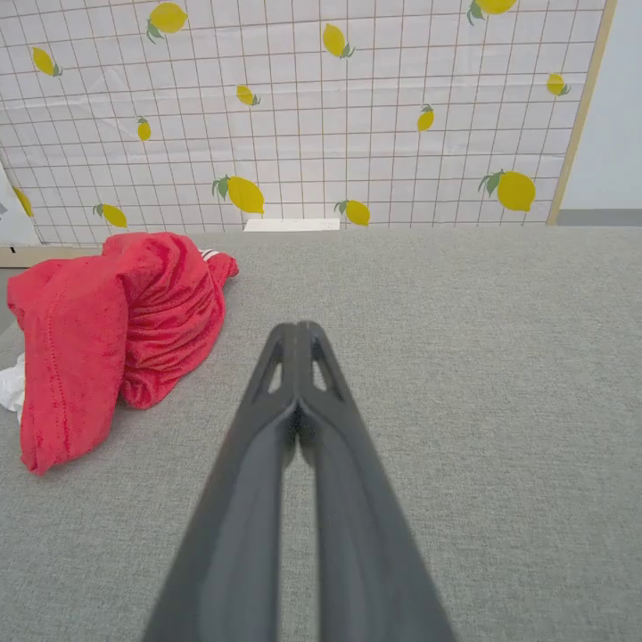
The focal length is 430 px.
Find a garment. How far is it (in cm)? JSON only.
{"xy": [120, 310], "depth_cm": 25.5}
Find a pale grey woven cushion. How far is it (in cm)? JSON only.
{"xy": [599, 371], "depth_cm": 28.1}
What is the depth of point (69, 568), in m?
0.22
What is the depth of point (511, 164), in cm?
88.8
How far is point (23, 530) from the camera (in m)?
0.24
